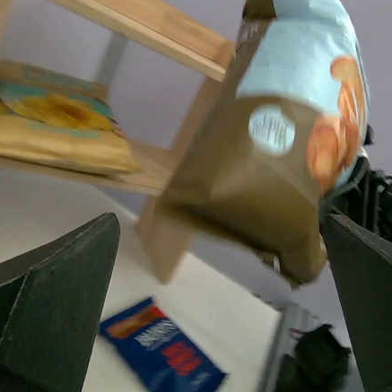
the tan-yellow bag at pixel (48, 123) left/right from fingers ... Left 24.2 centimetres
forward gap from fingertips along the gripper's axis to the tan-yellow bag at pixel (48, 123) ... 27.8 centimetres
